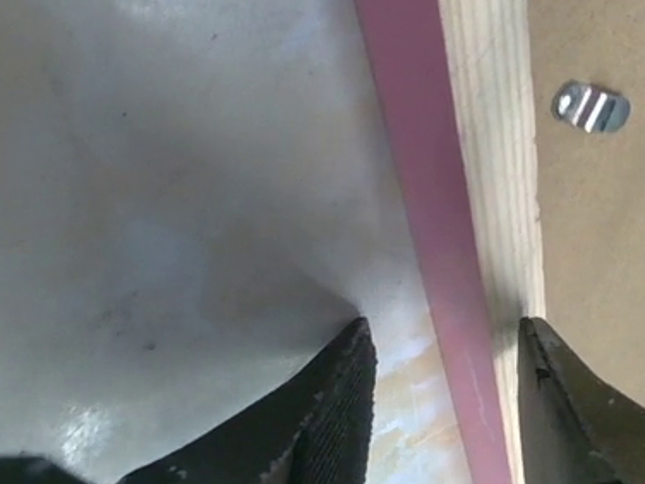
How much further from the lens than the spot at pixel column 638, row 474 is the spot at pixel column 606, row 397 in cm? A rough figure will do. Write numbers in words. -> three centimetres
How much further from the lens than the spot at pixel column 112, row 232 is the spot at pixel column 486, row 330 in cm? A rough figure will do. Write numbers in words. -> four centimetres
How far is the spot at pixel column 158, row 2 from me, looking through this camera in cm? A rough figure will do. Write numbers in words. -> nine centimetres
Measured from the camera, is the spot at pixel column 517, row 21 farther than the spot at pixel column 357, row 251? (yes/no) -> no
